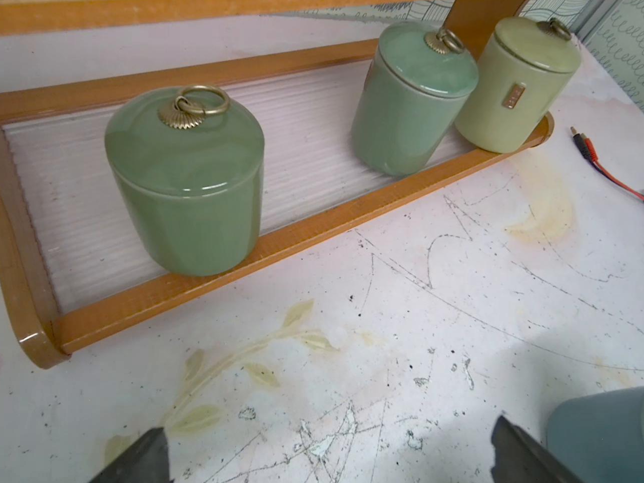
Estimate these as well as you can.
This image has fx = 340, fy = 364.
What's the distance to the surface at 174,149 from the camera position?
A) 15.9 cm
B) 8.9 cm

A

Quick one: depth of the surface at 174,214?
A) 16.5 cm
B) 23.5 cm
C) 11.6 cm

A

which is deeper the surface at 544,312 or the surface at 78,341
A) the surface at 544,312
B) the surface at 78,341

A

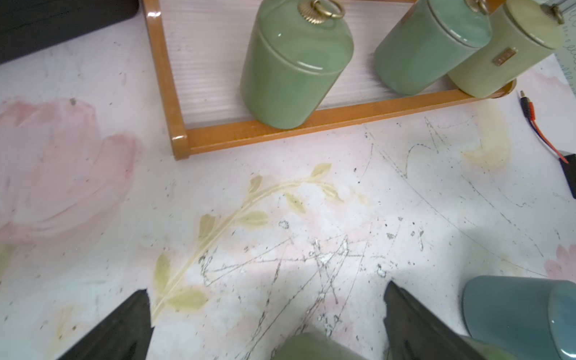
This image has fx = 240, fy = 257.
What's the distance to the surface at 234,172 from the camera position?
A) 22.5 cm
B) 32.5 cm

A

Quick one: depth of the surface at 107,148?
A) 18.9 cm
B) 29.1 cm
C) 69.0 cm
D) 44.8 cm

A

which is deeper the surface at 346,91 or the surface at 28,230
A) the surface at 28,230
B) the surface at 346,91

B

